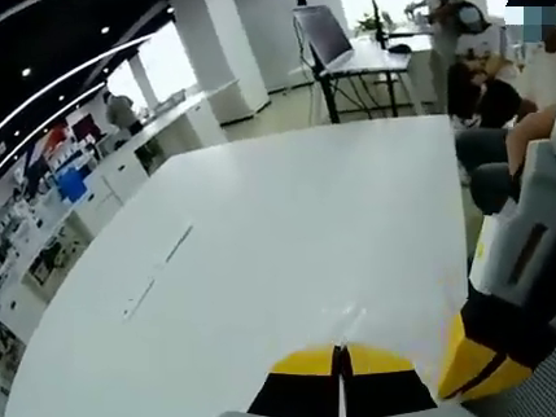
Work out whether the spot at 253,219 or the spot at 463,286 is the more distant one. Return JSON.
=> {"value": "spot at 253,219"}
Could you tell me how far apart the spot at 169,51 and the spot at 188,228 really are in mm? Roughly is fine. Return JSON.
=> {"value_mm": 5329}
Check whether the distance from the camera to the spot at 188,228 is below 320 millimeters. Return JSON.
=> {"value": false}
Tell me the distance from the viewpoint to the spot at 135,355. (Unit: mm) Roughly is fine. Return JSON.
=> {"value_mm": 402}
which is nearer, the spot at 169,51 or the spot at 412,219
Return JSON.
=> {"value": "spot at 412,219"}
Find the depth of the spot at 472,338. (Unit: mm) Roughly is fine. Return JSON.
=> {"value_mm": 92}
